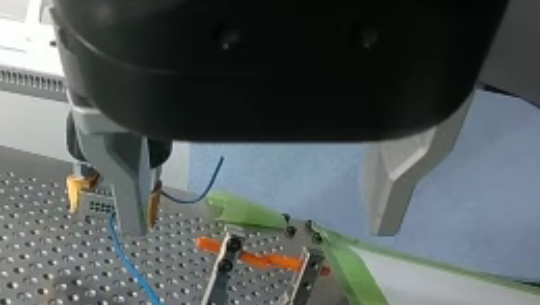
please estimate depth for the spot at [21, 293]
It's roughly 15.6 in from the lens.
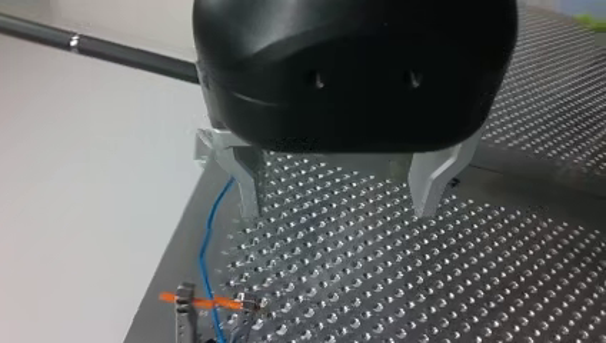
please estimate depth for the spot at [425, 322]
It's roughly 15.1 in from the lens.
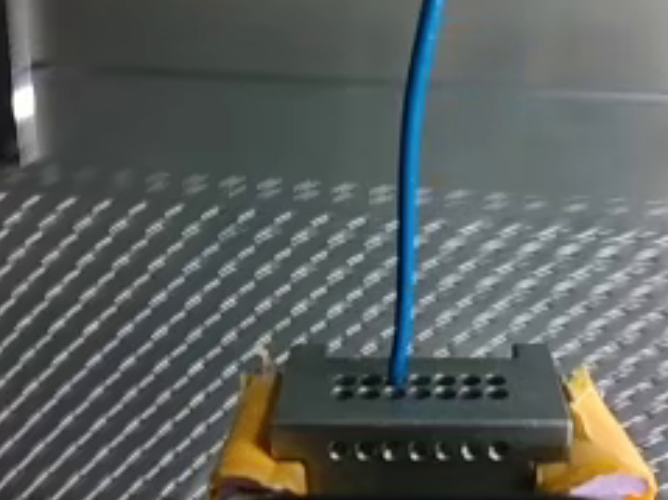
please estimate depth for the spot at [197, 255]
It's roughly 18.4 in from the lens.
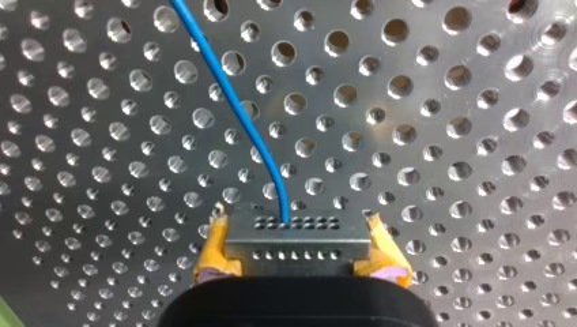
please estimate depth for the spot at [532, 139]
It's roughly 6.2 in from the lens.
